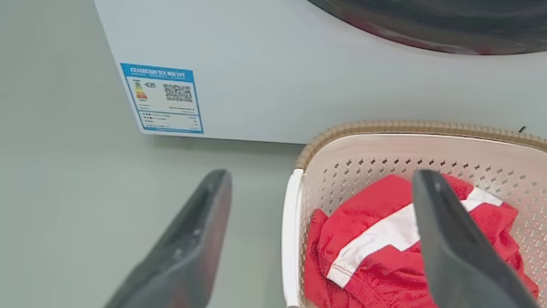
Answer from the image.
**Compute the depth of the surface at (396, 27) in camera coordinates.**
about 356 mm

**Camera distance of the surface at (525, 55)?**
about 402 mm

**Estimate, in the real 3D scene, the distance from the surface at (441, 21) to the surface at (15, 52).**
about 581 mm

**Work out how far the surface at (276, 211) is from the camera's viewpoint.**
about 536 mm

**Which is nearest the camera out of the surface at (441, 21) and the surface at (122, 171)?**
the surface at (441, 21)

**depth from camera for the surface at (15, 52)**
about 658 mm

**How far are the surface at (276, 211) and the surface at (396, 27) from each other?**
about 265 mm

